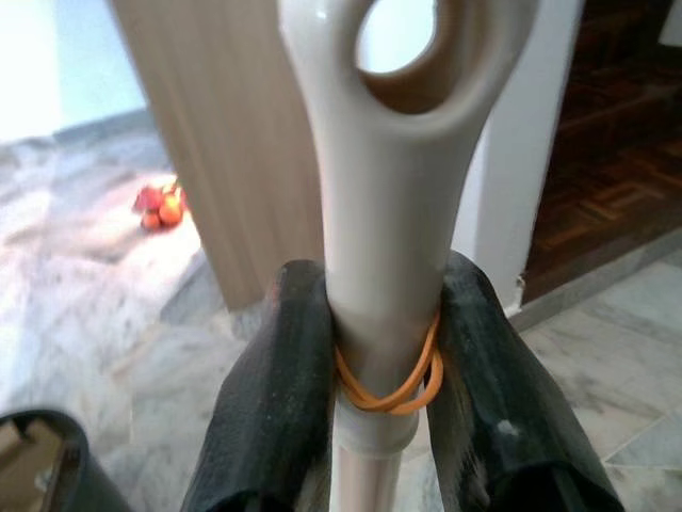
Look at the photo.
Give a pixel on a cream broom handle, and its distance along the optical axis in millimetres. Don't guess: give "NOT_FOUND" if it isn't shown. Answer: (380, 228), 63 mm
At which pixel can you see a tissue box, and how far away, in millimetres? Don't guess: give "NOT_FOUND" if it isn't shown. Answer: NOT_FOUND
